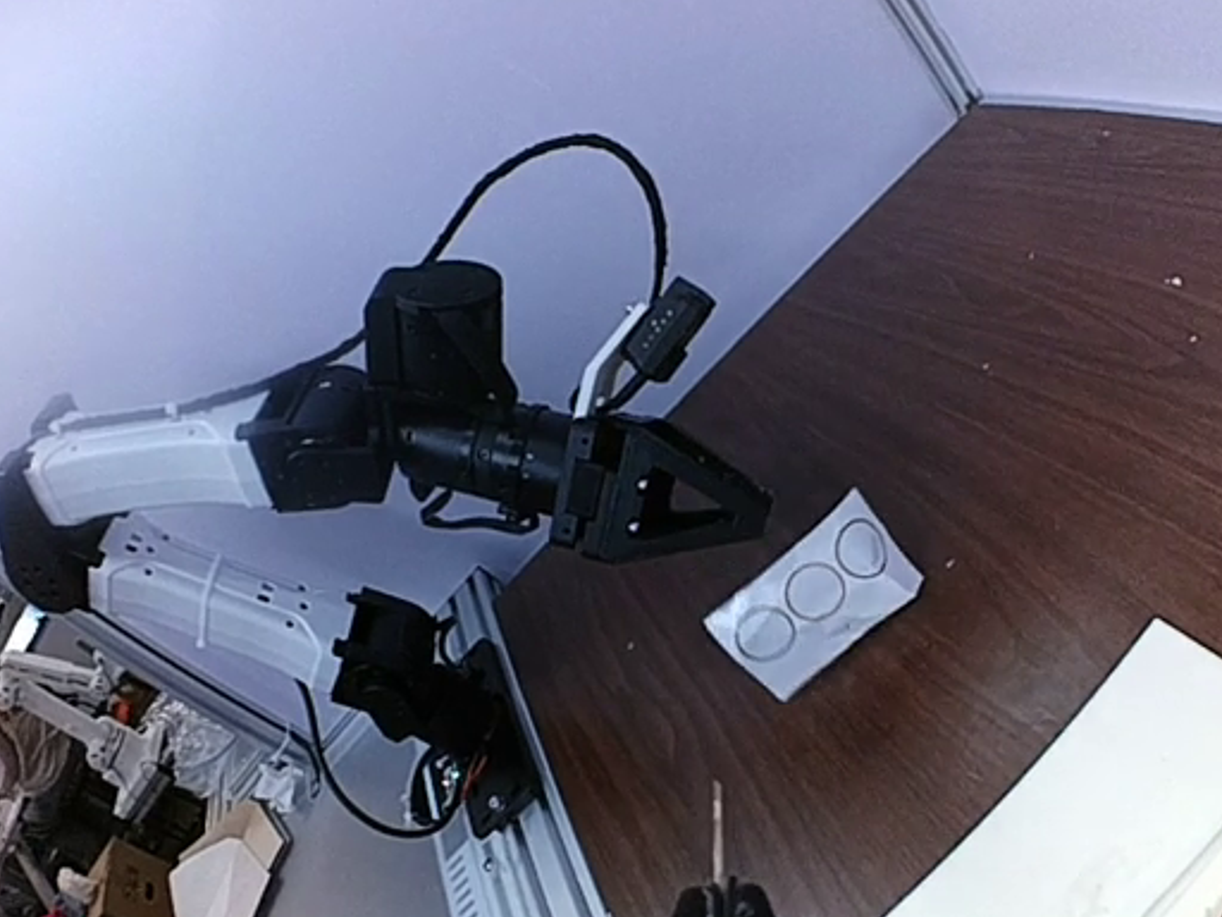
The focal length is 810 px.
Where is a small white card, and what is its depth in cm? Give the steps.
Pixel: (843, 579)
Edges: (743, 665), (890, 538)
Apparent size = √((890 - 743)² + (665 - 538)²) = 194 px
Actual size ≈ 10.6 cm
Distance from the camera = focal length · actual size / apparent size = 810 · 10.6 / 194 = 44.3 cm
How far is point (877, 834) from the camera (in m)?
0.37
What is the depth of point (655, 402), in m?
0.76
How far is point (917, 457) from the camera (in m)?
0.51
